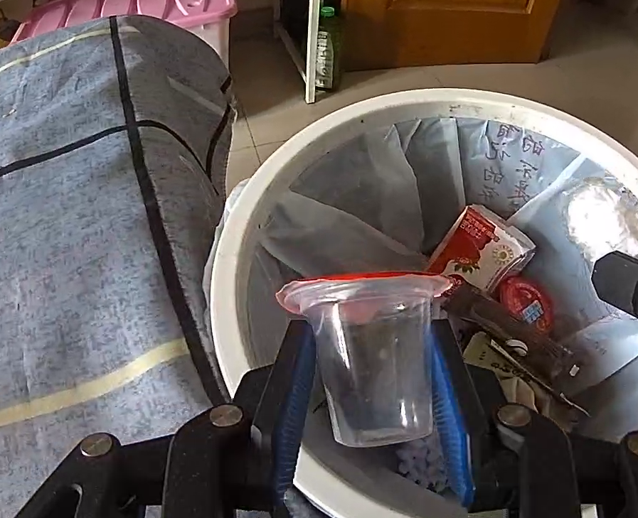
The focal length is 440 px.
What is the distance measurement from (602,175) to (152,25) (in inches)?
16.05

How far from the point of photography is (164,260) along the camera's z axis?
185 millimetres

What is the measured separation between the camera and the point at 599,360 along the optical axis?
221 mm

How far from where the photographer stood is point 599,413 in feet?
0.690

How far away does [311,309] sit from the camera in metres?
0.108

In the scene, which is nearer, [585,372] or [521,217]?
[585,372]

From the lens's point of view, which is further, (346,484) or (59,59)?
(59,59)

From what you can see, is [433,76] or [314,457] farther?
[433,76]

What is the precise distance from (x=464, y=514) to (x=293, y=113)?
1060mm

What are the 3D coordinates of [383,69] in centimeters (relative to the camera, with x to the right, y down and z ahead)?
(18.4, -57.0, 121.9)

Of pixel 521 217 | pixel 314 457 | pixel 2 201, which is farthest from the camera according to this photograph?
pixel 521 217

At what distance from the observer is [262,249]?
20.3 centimetres

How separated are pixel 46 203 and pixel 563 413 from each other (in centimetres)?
30.5

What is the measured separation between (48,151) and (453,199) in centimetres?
27.0

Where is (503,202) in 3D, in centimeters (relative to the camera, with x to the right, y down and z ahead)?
(12.7, -3.8, 28.2)

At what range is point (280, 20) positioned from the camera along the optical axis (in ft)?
4.079

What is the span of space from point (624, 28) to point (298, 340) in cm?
275.8

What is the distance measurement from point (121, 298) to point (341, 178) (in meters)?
0.137

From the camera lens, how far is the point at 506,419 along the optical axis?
2.99 inches

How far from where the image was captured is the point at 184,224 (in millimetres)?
208

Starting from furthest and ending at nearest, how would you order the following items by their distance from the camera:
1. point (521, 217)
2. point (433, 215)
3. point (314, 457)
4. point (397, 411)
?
point (433, 215) → point (521, 217) → point (314, 457) → point (397, 411)

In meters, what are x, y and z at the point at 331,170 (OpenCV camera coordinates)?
(0.007, -0.049, 0.239)

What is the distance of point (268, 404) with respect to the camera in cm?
8.8
